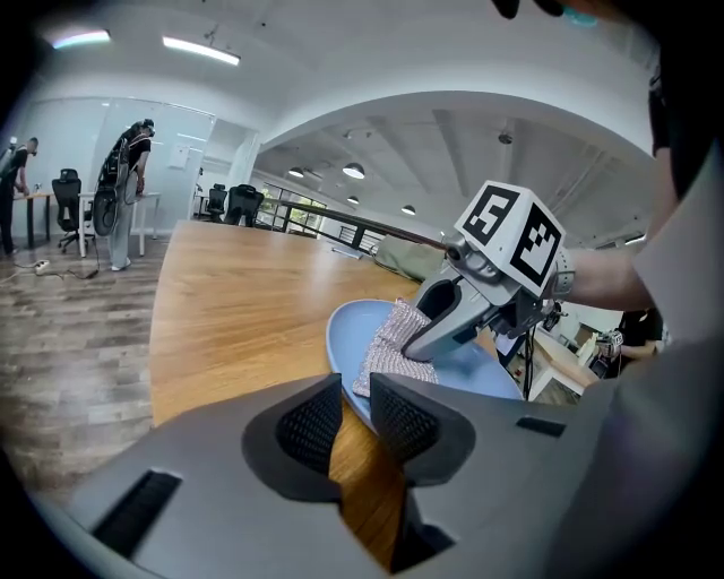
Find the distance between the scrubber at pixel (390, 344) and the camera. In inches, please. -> 6.7 inches
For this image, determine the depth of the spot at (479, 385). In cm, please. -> 17.2 centimetres
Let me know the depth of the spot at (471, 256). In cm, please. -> 14.9 centimetres
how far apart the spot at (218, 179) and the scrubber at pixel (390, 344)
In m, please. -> 5.587 metres
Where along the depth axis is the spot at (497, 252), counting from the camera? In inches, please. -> 4.1 inches
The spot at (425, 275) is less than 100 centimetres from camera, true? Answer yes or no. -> yes
